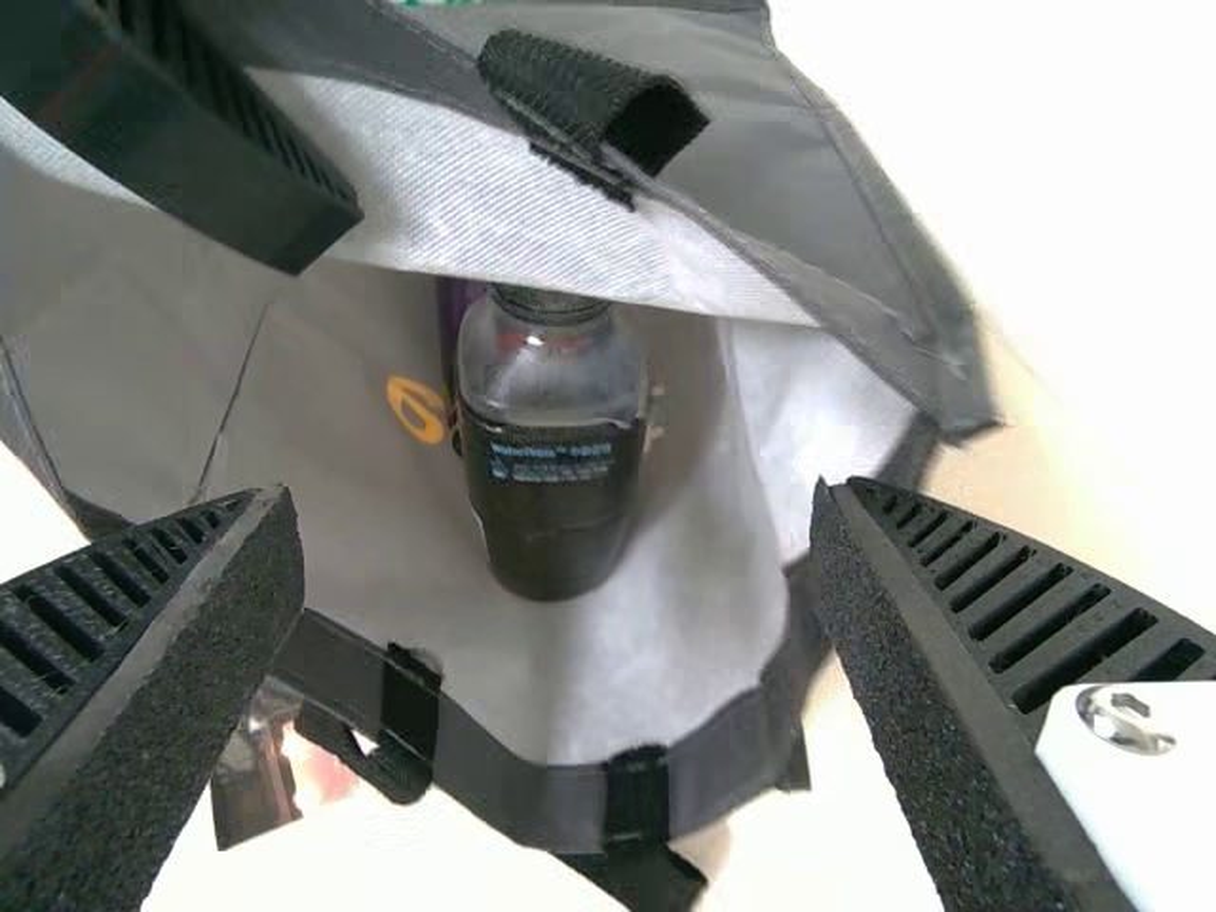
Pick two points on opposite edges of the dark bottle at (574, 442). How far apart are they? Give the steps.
Real size ≈ 6.3 cm
Edge pixels: (462, 442), (643, 442)
Apparent size = 643 - 462 = 181 px
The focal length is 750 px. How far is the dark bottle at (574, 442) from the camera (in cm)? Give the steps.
Distance = focal length × real size / apparent size = 750 × 6.3 / 181 = 26.1 cm
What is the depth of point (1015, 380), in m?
0.384
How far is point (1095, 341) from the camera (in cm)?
34.5
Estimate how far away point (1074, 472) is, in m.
0.355
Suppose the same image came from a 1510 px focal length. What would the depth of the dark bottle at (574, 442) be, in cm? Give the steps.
Distance = focal length × real size / apparent size = 1510 × 6.3 / 181 = 52.6 cm
